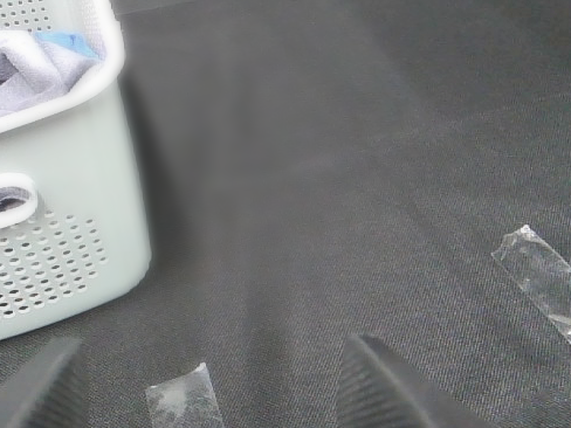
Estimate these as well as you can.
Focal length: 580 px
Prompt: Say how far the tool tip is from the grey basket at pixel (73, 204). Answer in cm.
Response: Roughly 24.3 cm.

